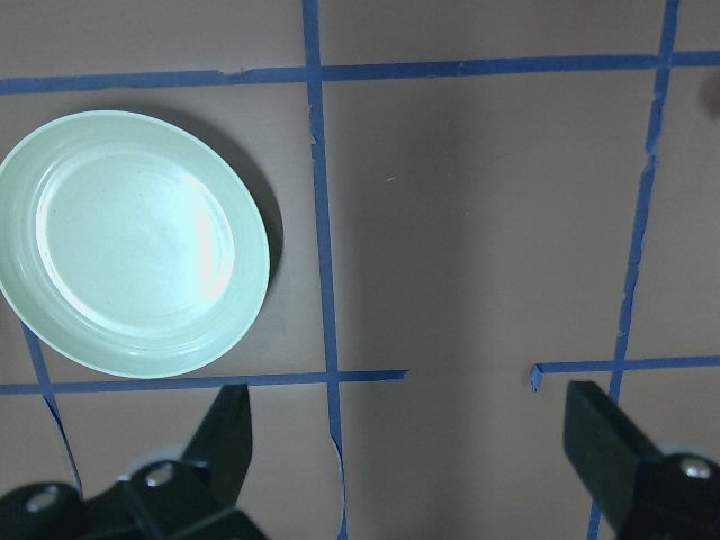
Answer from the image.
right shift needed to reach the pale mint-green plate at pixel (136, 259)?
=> No
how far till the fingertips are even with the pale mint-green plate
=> About 23.4 centimeters, forward only.
